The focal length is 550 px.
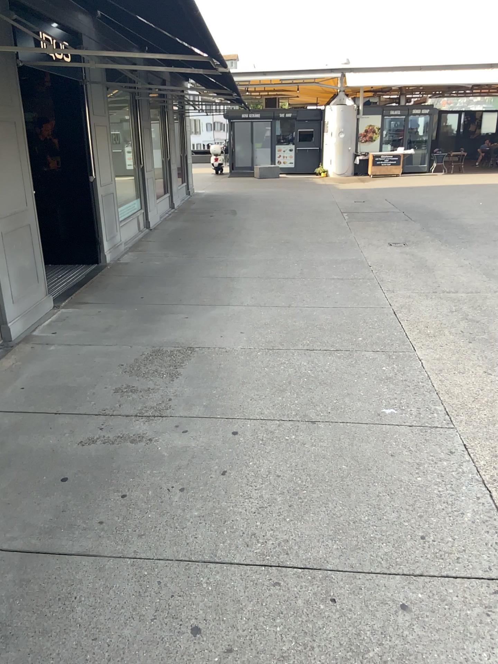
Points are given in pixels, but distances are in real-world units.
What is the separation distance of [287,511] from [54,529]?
989 mm

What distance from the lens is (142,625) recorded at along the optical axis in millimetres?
1854

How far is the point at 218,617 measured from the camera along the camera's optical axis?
1.87 metres

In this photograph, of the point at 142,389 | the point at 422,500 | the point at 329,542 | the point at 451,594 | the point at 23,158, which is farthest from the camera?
the point at 23,158

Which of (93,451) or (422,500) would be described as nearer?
(422,500)

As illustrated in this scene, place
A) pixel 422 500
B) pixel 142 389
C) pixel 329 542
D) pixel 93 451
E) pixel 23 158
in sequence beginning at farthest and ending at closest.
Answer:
pixel 23 158
pixel 142 389
pixel 93 451
pixel 422 500
pixel 329 542

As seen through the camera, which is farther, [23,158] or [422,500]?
[23,158]

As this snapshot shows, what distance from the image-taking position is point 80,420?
3.23 metres

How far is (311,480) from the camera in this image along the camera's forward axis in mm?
2643

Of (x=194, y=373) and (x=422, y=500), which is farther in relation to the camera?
(x=194, y=373)

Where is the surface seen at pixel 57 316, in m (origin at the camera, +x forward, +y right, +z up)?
(4.96, -1.71, 0.07)

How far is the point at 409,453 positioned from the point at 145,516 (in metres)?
1.37

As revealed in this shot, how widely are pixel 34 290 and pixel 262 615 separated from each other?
144 inches

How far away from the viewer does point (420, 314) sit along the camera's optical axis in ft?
16.3

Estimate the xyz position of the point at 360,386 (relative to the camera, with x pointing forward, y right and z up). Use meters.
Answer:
(3.63, 0.74, -0.41)

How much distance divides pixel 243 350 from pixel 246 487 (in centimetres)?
175

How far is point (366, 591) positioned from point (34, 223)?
410 centimetres

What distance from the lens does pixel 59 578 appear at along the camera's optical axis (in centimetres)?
205

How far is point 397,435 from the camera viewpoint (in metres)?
3.03

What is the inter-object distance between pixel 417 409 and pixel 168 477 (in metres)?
1.56

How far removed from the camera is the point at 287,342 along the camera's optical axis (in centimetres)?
436

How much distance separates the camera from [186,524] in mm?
2328

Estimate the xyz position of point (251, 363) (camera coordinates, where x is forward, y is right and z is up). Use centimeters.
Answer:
(401, 3, -28)
